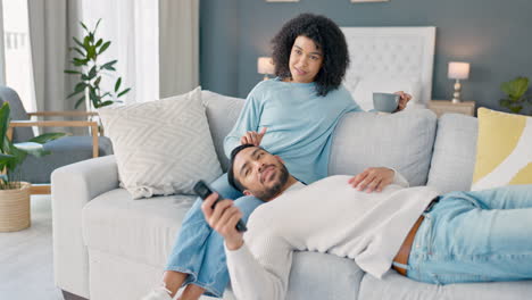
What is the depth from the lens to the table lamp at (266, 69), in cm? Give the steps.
Opposite edges: (265, 56), (265, 79)
True size parallel to the image plane ≈ 26.0 cm
Apparent size = 79 − 56 = 23 px
Focal length ≈ 480 px
Depth = focal length × true size / apparent size = 480 × 26.0 / 23 = 542.6 cm
